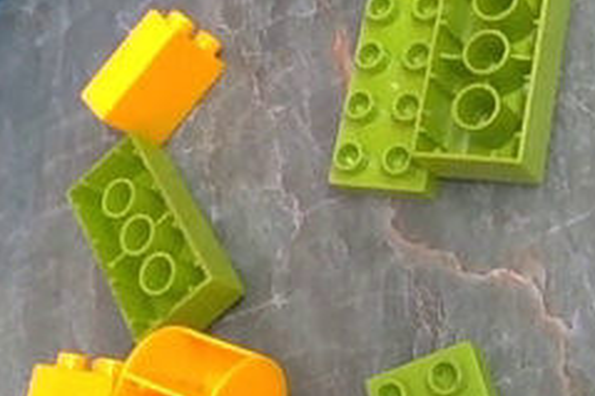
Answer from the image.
Once the photo is flipped top to bottom, which side of the frame holds the orange lego @ column 155, row 78, right or left?
Left
If a printed copy of the photo were rotated by 180 degrees once, where would the orange lego @ column 155, row 78 be, left or right?
Right
